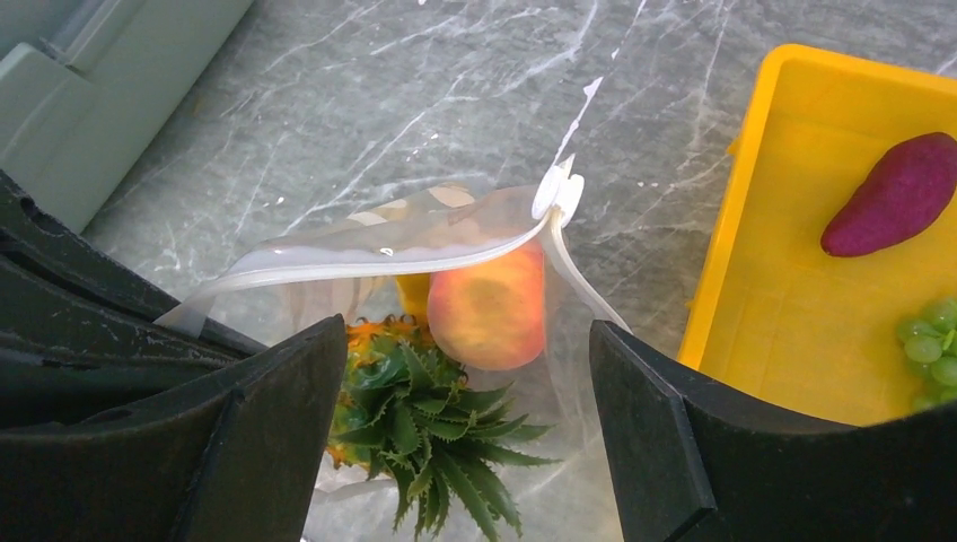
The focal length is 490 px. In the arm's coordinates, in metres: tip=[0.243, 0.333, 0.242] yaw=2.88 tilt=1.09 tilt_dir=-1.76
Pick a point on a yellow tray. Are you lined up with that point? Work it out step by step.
Yellow tray: pixel (799, 311)
Spot straight below the gripper: (525, 358)
Error right in the image: about 0.200 m
Error up in the image: about 0.033 m
Image right, in the arm's axes = (cos(yaw), sin(yaw)) = (cos(2.88), sin(2.88)) = (-0.966, 0.259)
Image up, in the arm's axes = (-sin(yaw), cos(yaw)) = (-0.259, -0.966)
Move = error right * image right + error up * image up = 0.200 * (-0.966, 0.259) + 0.033 * (-0.259, -0.966) = (-0.202, 0.020) m
New position = tip + move = (0.243, 0.333) + (-0.202, 0.020) = (0.041, 0.353) m
Distance to move = sqrt((-0.202)^2 + 0.020^2) = 0.203 m
Lined up (within 0.02 m)? 0.203 >= 0.02, so no
